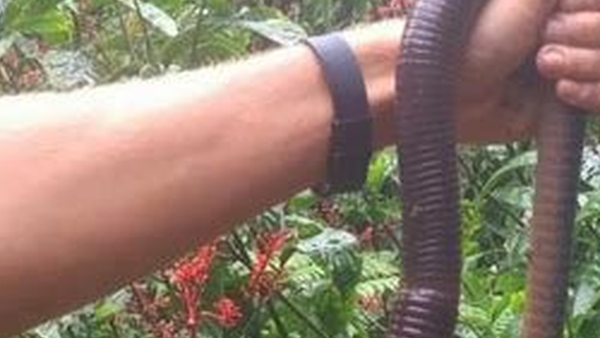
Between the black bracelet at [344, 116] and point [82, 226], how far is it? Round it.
5 in
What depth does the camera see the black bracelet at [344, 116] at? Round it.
39 in
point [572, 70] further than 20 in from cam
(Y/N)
Y
